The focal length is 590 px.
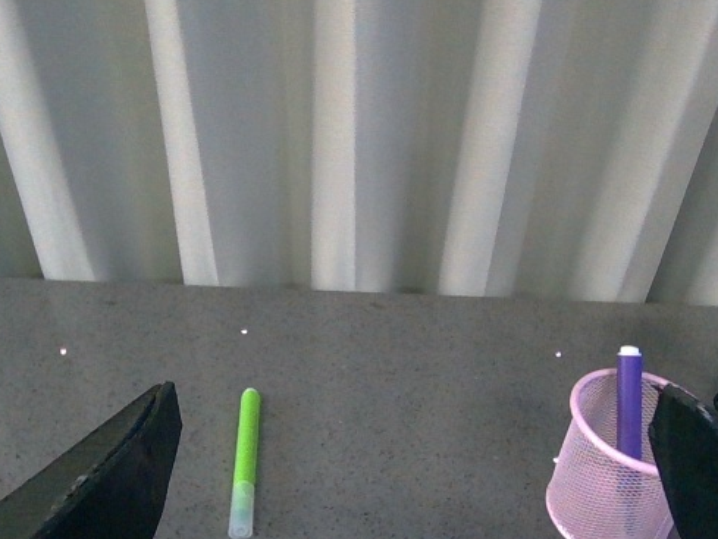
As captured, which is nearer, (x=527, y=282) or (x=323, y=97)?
(x=323, y=97)

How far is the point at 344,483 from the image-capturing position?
0.426 meters

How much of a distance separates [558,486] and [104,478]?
38.3 cm

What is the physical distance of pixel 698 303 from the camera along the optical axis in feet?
2.279

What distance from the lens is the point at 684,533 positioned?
9.0 cm

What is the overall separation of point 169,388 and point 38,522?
34mm

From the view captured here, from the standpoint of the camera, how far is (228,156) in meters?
0.587

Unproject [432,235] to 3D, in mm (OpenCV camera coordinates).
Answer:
(83, -38, 666)

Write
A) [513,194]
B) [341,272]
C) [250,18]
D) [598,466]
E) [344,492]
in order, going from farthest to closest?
[341,272]
[513,194]
[250,18]
[344,492]
[598,466]

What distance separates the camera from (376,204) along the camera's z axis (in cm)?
60.8

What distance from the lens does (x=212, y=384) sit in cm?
51.6

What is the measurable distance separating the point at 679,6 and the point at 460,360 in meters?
0.369

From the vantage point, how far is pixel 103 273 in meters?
0.663

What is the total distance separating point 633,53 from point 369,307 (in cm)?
35.7

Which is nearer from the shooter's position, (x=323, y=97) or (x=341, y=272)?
(x=323, y=97)

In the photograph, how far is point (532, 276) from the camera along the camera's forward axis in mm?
690

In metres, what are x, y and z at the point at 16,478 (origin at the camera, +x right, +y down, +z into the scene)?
(-0.248, 0.151, 0.416)

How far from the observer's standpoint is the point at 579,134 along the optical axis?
605 millimetres

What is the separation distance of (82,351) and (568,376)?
459 millimetres

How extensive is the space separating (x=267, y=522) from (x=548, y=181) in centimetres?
44.1

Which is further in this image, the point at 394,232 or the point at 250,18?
the point at 394,232

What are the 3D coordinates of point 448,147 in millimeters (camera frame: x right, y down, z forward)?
(92, -125, 606)

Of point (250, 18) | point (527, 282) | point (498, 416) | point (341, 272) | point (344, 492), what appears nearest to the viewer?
point (344, 492)
